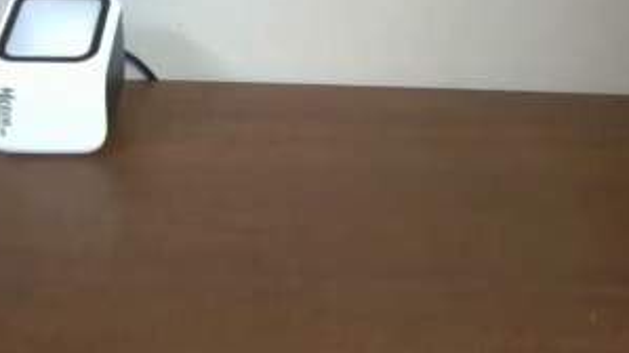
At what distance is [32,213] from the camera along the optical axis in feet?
1.41

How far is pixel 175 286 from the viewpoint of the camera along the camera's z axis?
376 millimetres

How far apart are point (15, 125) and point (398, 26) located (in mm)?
334

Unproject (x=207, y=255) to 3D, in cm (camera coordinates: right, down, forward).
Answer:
(-6.3, 4.6, 40.2)

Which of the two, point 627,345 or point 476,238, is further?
point 476,238

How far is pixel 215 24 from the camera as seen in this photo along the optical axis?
0.61m

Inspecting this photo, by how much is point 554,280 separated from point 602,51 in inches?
12.73

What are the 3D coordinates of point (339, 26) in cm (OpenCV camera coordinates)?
(2.2, -13.5, 61.3)

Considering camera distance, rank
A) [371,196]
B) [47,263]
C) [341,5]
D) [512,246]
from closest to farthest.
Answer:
1. [47,263]
2. [512,246]
3. [371,196]
4. [341,5]

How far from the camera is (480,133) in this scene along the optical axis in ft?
1.83

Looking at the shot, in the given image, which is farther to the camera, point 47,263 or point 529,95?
point 529,95

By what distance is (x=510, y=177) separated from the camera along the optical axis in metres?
0.50

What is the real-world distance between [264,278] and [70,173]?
0.18m

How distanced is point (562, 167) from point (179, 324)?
315 mm

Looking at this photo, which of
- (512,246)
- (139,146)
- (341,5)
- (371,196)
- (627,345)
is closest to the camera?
(627,345)

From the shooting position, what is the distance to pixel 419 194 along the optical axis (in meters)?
0.47

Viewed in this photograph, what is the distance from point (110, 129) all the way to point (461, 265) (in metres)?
0.27

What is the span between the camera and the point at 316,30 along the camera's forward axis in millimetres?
614

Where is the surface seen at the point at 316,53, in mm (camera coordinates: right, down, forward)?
(2, -113, 624)

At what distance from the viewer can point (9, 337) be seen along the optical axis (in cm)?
33.6

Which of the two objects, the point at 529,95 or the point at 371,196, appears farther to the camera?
the point at 529,95

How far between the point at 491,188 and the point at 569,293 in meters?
0.12

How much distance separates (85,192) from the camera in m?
0.46
